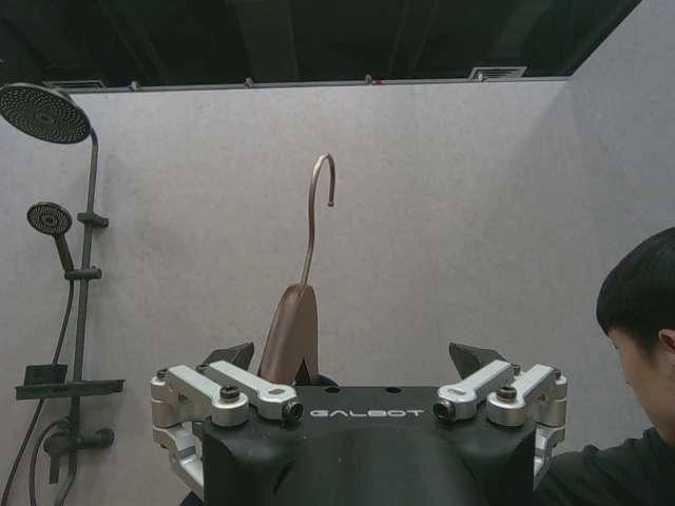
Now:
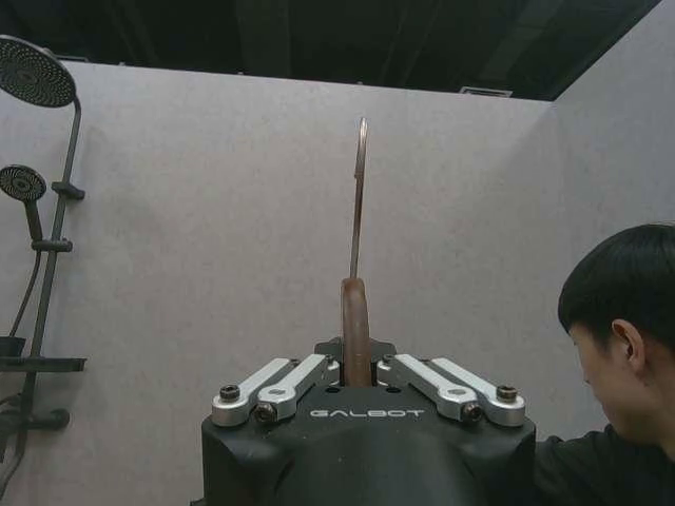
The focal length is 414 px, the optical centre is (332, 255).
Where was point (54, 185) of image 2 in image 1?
[79, 216]
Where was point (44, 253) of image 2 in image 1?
[77, 282]
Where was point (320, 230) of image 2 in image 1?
[337, 236]
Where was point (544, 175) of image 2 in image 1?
[562, 158]
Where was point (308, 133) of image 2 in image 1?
[317, 140]
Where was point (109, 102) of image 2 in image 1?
[123, 130]
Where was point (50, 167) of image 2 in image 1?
[74, 199]
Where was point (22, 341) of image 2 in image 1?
[64, 367]
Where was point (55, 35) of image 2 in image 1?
[69, 62]
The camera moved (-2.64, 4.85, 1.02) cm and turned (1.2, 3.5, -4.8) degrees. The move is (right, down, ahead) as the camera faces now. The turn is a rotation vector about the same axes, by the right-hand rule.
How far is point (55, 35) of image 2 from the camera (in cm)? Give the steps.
Match in image 1: (69, 62)
Lens distortion: small
Without the rotation = (69, 62) rotated by (-1.2, -3.5, 4.8) degrees = (53, 42)
Disparity in y = 42 - 35 = 7 px, too small to triangulate
Depth ≈ 354.6 cm
